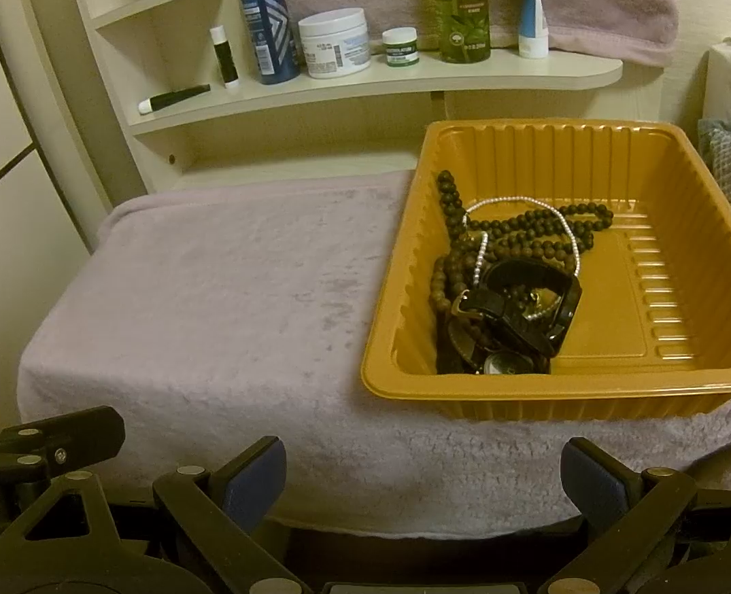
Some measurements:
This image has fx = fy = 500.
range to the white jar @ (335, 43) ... 41 centimetres
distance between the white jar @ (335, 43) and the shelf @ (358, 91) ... 5 centimetres
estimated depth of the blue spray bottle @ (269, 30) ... 42 centimetres
